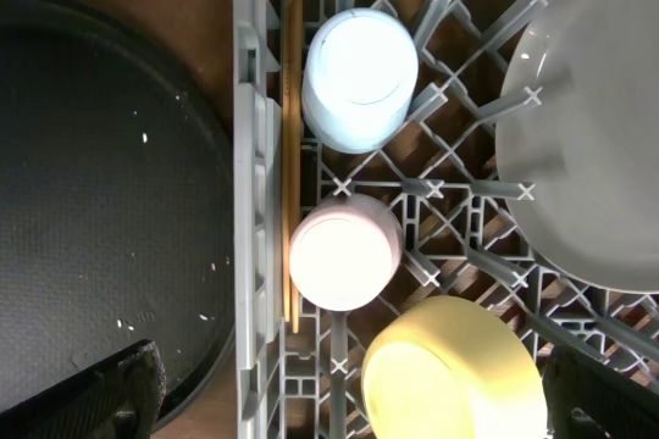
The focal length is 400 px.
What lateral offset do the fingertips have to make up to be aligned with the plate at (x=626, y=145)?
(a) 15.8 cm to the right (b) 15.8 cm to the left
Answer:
a
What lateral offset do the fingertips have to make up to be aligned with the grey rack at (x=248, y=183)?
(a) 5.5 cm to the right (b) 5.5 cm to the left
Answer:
b
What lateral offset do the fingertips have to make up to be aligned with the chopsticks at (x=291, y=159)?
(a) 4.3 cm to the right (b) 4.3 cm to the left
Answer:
b
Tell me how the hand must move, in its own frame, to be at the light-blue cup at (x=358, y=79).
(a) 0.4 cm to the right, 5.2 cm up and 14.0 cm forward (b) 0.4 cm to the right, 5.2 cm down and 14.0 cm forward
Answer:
a
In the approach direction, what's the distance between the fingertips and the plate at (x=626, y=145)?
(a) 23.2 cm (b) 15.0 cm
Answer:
b
